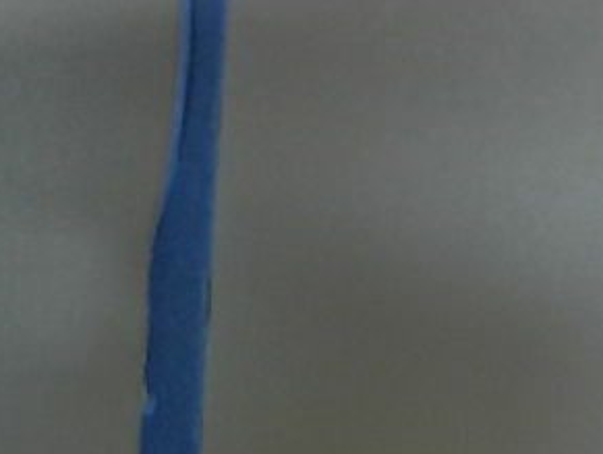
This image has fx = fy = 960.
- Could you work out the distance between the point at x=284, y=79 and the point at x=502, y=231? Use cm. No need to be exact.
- approx 4 cm
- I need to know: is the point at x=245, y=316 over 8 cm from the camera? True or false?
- True.
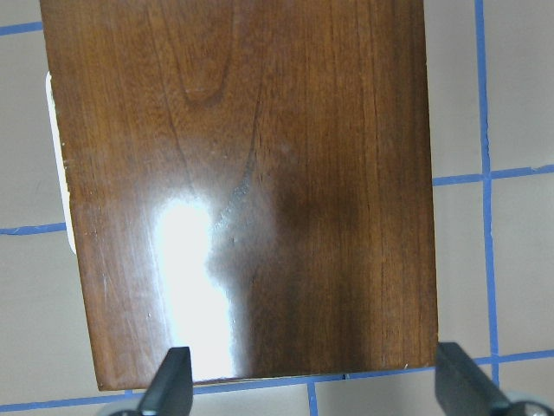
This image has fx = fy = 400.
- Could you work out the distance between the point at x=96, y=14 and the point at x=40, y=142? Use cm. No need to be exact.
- approx 29 cm
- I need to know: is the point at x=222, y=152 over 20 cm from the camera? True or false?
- True.
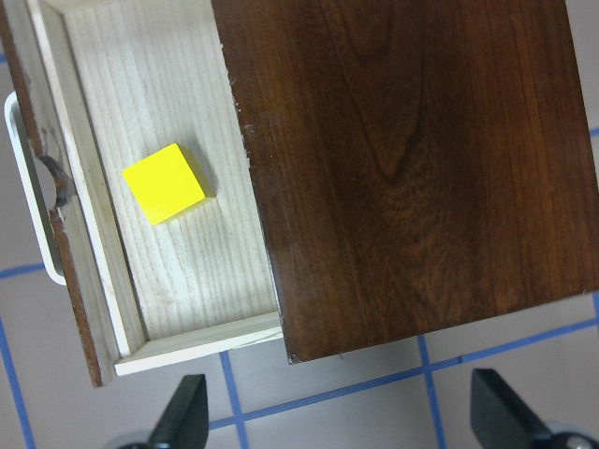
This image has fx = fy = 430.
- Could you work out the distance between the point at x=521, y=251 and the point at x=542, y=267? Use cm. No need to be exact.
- approx 2 cm
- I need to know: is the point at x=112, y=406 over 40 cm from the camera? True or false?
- True.
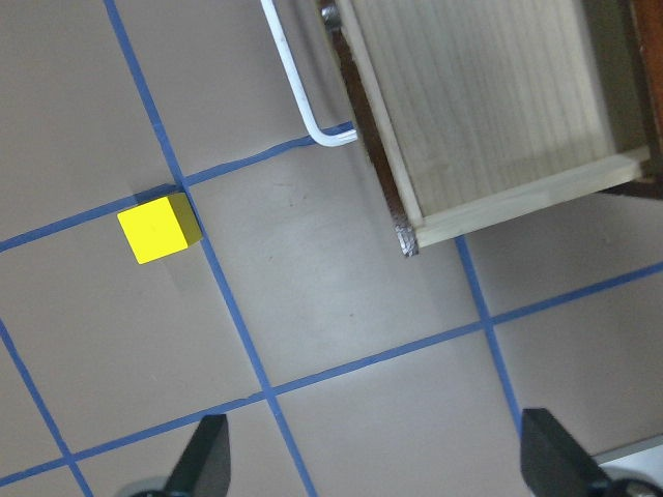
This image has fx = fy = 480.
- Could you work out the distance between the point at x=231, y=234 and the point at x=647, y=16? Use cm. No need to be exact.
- approx 37 cm
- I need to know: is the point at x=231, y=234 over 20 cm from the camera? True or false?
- True.
